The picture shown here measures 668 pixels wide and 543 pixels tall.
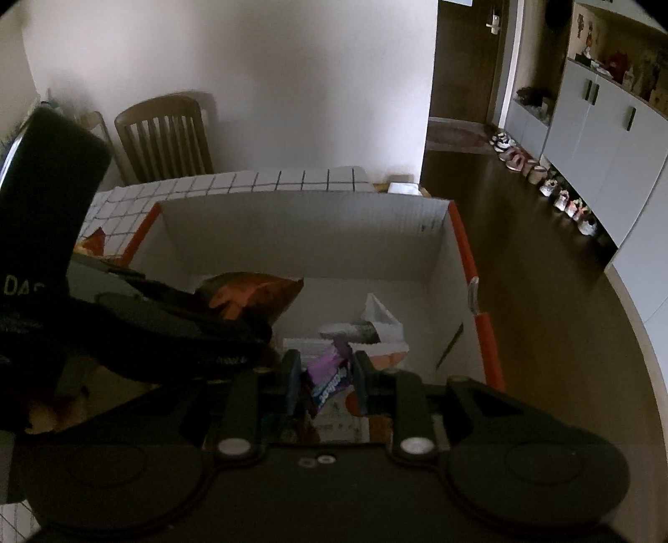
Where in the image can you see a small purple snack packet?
(327, 382)

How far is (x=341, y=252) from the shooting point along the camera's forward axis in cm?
30.7

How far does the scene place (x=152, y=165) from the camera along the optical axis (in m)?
1.086

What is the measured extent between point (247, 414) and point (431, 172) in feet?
6.787

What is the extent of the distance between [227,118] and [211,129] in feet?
0.268

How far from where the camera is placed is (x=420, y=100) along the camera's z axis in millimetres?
934

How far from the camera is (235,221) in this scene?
0.284 metres

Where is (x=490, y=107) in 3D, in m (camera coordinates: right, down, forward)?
(1.494, -1.636, 2.229)

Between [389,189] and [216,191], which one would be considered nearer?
[216,191]

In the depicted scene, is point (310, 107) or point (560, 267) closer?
point (310, 107)

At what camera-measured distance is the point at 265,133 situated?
1.054 meters

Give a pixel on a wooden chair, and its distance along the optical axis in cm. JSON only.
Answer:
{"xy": [167, 138], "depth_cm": 99.5}

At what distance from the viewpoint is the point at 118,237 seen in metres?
0.409

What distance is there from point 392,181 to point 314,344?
3.834ft

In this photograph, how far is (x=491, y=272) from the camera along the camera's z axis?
1320 mm

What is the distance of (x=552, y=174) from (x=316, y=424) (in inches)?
93.93

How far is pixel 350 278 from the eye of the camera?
333mm

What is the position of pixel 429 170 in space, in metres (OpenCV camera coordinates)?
(0.671, -0.759, 1.880)

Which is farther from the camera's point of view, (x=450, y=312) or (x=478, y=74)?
(x=478, y=74)
